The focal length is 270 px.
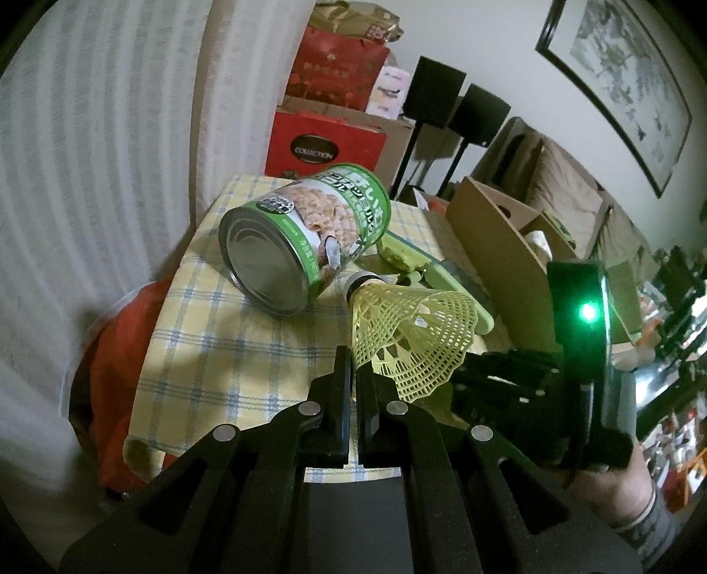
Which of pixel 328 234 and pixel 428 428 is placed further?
pixel 328 234

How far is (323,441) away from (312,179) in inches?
8.17

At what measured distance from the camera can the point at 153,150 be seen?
25.5cm

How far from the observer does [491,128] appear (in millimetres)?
778

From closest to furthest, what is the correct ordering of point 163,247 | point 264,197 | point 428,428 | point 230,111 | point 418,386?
point 428,428
point 418,386
point 264,197
point 230,111
point 163,247

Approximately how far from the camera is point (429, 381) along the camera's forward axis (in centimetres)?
14.3

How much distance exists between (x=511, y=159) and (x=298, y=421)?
1.319 m

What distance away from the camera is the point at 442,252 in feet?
1.250

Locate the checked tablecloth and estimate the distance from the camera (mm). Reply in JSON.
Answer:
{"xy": [230, 353], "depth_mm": 195}

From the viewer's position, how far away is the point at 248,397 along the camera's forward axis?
176mm

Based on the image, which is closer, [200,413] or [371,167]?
[200,413]

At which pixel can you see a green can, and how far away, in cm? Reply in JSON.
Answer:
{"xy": [305, 239], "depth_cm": 18.0}

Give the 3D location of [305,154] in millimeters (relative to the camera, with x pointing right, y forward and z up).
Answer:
(-100, 603, 332)

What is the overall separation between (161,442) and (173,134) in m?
0.348

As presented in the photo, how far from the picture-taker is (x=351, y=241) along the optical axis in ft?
0.728

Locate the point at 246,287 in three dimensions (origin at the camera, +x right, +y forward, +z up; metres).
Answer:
(-0.090, 0.234, 0.003)

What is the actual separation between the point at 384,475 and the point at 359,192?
0.235 m

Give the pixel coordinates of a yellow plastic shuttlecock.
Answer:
[407,331]

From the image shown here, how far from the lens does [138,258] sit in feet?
1.114

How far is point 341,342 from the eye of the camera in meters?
0.230
